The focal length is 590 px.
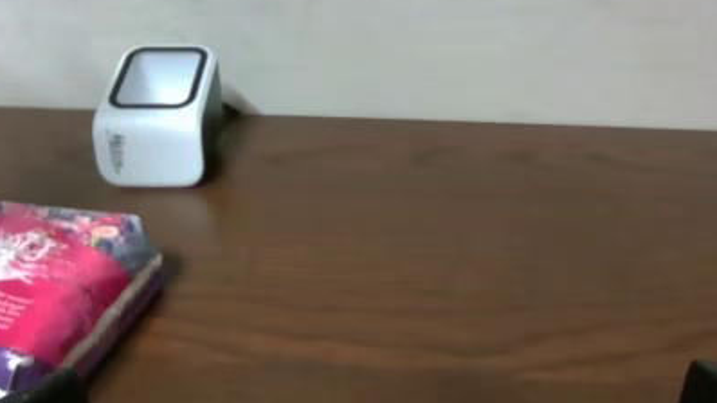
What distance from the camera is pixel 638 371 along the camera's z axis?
0.31 m

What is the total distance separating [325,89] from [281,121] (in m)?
0.06

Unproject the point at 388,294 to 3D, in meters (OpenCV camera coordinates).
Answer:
(0.019, 0.059, 0.368)

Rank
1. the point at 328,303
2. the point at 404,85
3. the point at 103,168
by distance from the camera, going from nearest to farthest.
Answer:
1. the point at 328,303
2. the point at 103,168
3. the point at 404,85

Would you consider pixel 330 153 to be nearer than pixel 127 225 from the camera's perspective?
No

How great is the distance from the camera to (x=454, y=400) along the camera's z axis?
0.30 meters

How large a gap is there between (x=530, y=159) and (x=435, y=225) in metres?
0.15

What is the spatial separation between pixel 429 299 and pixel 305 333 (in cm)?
8.1

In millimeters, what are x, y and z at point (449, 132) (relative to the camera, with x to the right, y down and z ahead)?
(91, -68, 579)

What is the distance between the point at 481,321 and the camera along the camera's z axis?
1.135 feet

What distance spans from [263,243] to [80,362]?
0.15 m

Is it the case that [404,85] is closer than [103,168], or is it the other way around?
[103,168]

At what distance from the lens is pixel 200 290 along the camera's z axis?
1.228ft

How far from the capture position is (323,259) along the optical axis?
401 mm

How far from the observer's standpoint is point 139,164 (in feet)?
1.55

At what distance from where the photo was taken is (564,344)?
0.33m

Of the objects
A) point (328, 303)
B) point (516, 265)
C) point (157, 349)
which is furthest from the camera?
point (516, 265)

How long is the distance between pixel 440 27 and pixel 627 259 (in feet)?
0.93

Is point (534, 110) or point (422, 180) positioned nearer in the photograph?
point (422, 180)

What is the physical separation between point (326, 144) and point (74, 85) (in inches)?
11.27

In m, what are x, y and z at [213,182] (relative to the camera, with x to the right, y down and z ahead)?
(-0.122, -0.016, 0.497)

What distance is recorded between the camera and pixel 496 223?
437 millimetres

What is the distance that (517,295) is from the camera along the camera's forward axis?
0.36 meters
